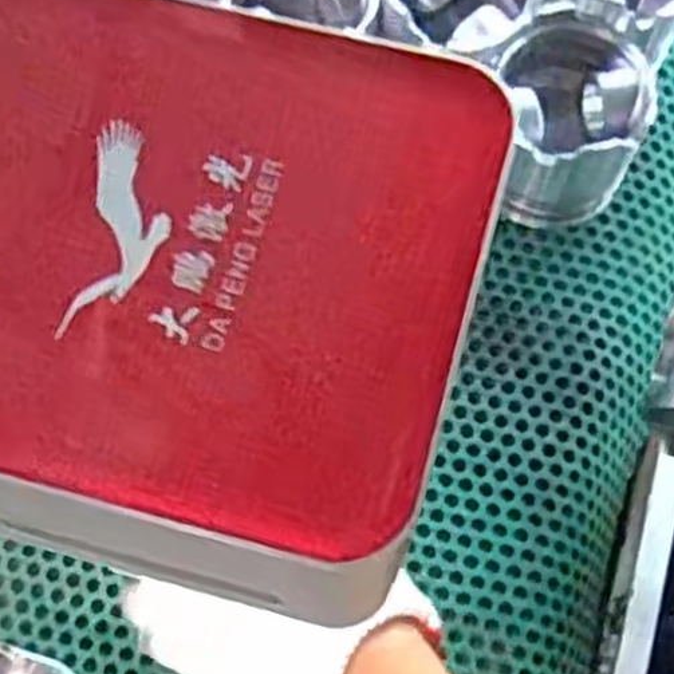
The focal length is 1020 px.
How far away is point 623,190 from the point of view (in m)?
0.668

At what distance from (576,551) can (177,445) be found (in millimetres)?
446

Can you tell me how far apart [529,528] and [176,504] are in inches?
16.98

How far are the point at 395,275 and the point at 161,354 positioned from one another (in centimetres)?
4.6

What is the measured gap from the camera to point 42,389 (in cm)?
17.8

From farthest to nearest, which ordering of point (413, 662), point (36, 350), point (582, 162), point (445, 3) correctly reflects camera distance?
point (445, 3), point (582, 162), point (413, 662), point (36, 350)

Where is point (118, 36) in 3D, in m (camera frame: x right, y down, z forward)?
(-0.043, -0.058, 0.206)

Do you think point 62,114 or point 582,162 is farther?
point 582,162

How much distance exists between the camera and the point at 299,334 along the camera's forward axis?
0.186m

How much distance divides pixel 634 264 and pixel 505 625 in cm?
24.4

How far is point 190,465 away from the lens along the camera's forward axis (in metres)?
0.172

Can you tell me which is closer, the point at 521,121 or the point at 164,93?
the point at 164,93

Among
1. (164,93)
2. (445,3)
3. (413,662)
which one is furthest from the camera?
(445,3)

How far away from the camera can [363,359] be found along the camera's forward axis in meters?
0.187

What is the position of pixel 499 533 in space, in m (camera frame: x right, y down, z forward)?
(0.091, 0.111, 0.567)

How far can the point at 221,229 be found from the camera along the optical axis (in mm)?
191

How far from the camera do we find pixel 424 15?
67.3 centimetres

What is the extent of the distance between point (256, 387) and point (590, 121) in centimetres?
51.5

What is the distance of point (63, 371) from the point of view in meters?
0.180

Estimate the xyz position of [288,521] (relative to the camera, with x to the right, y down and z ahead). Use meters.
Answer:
(-0.008, 0.031, 0.168)

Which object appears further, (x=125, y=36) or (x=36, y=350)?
(x=125, y=36)

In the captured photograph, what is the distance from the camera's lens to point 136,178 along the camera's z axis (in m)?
0.195

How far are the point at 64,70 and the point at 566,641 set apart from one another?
45.5cm
